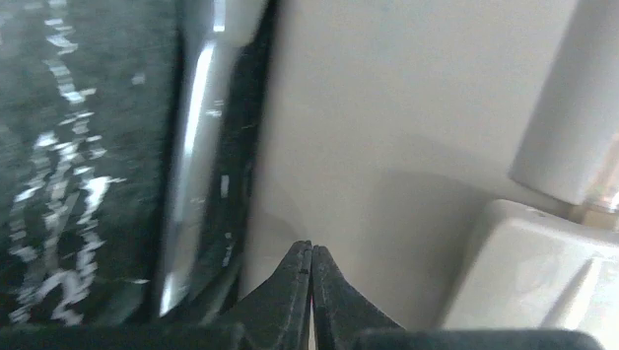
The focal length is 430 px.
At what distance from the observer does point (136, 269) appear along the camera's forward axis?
125mm

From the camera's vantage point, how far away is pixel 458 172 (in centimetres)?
13.3

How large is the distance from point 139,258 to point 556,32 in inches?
5.15

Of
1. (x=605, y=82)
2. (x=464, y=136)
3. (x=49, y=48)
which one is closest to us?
(x=49, y=48)

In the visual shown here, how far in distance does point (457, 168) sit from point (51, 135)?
0.11 metres

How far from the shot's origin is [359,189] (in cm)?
14.9

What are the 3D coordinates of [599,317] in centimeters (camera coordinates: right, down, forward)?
(7.8, 3.8, 11.0)

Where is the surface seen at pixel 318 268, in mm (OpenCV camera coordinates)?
(3, 25, 112)

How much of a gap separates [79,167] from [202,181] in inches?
1.81

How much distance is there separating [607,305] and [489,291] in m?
0.03

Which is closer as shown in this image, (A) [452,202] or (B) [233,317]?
(B) [233,317]

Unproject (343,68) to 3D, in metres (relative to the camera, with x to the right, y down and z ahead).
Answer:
(0.011, -0.034, 0.139)

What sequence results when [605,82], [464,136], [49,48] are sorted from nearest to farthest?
[49,48]
[605,82]
[464,136]

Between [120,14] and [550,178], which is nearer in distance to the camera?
[120,14]

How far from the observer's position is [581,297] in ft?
0.35

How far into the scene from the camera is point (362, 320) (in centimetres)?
7.9

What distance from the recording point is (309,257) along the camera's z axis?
4.88 inches

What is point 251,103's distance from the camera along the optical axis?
0.17 metres

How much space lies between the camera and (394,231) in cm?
14.7

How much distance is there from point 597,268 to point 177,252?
0.12 m

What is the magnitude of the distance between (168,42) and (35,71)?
0.123 ft

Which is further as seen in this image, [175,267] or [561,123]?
[175,267]

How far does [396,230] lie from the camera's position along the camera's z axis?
14.7cm
